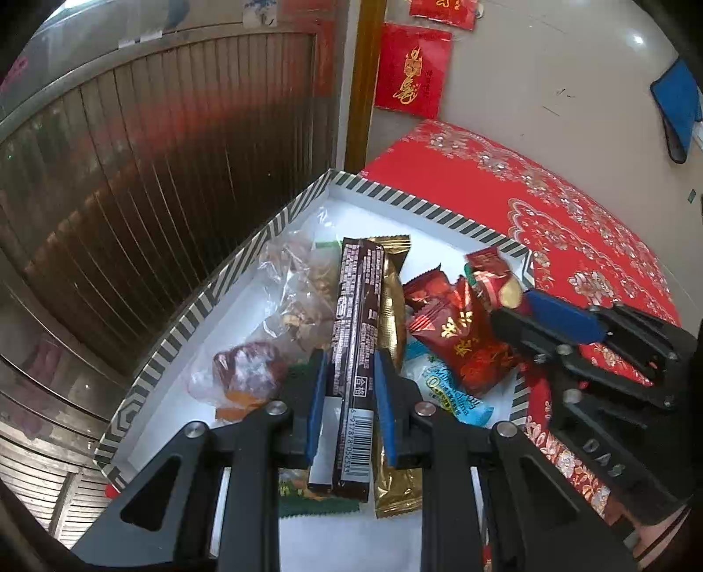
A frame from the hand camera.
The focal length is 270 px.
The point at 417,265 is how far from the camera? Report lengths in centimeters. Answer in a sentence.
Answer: The depth of the point at 417,265 is 24.2 cm.
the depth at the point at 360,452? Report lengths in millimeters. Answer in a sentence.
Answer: The distance from the camera to the point at 360,452 is 98 mm.
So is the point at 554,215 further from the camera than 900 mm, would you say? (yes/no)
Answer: No.
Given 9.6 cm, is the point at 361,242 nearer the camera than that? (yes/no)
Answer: No.
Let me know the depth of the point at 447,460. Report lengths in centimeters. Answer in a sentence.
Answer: The range from the camera to the point at 447,460 is 5.7 cm.
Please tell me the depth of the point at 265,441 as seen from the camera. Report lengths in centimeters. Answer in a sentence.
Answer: The point at 265,441 sits 6.4 cm from the camera.
